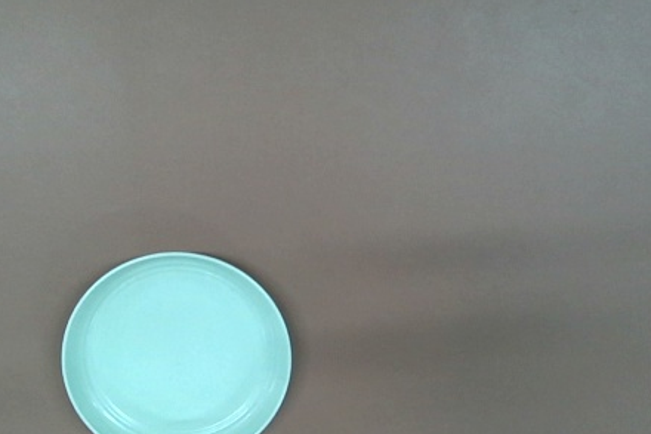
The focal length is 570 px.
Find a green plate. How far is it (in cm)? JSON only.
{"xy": [178, 360], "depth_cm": 52.0}
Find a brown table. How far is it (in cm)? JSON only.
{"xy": [444, 120], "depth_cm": 48.4}
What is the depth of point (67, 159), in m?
0.475
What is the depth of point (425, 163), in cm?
49.2
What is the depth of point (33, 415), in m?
0.528
